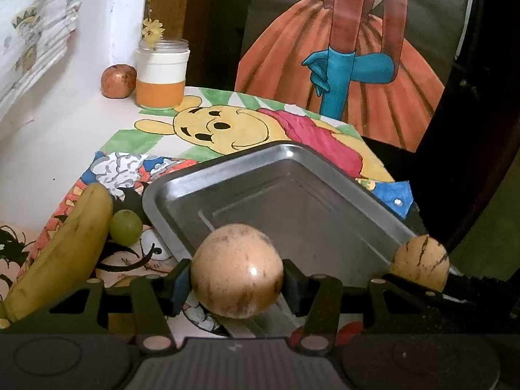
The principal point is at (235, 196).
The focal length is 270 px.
Q1. in camera coordinates (x forward, y left, z up), what is the position of the banana? use cm.
A1. (13.3, 9.9, -3.6)

Q2. What are the camera-frame x, y, z coordinates of the flower sprig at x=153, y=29, in cm? The axes are x forward, y left, z up.
A2. (26.2, 9.7, 20.2)

